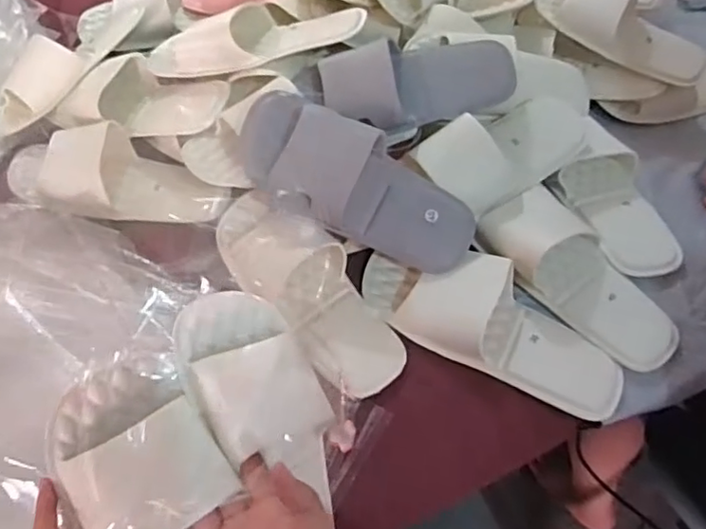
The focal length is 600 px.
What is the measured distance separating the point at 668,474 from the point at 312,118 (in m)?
0.595

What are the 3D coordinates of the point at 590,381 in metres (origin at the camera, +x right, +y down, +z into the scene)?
(0.229, 0.113, 0.600)

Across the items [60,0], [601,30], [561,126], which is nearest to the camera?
[561,126]

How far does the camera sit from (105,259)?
603 millimetres

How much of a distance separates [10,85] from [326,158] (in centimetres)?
42.6

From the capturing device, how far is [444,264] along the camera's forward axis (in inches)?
24.48

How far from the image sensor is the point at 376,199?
61.5 cm

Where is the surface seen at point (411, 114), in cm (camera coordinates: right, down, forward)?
(6.3, -16.3, 65.3)

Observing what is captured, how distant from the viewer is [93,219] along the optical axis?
618 mm

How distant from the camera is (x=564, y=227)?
0.634m

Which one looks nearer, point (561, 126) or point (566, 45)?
point (561, 126)

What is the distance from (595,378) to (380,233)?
0.823ft

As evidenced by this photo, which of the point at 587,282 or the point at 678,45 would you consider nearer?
the point at 587,282

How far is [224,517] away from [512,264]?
0.368m

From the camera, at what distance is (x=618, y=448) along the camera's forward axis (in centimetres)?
88.1

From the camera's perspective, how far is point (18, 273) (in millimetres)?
584

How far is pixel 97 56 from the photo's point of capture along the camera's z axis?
0.720 metres

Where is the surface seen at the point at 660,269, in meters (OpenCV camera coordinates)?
(0.323, 0.005, 0.654)

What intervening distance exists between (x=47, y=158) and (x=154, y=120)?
0.124m

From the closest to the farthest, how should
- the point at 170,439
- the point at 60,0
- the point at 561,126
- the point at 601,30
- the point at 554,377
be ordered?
the point at 170,439 < the point at 554,377 < the point at 561,126 < the point at 601,30 < the point at 60,0

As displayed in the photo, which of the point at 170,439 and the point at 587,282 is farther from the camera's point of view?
the point at 587,282

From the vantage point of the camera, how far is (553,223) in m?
0.632

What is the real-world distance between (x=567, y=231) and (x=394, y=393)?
0.801 feet
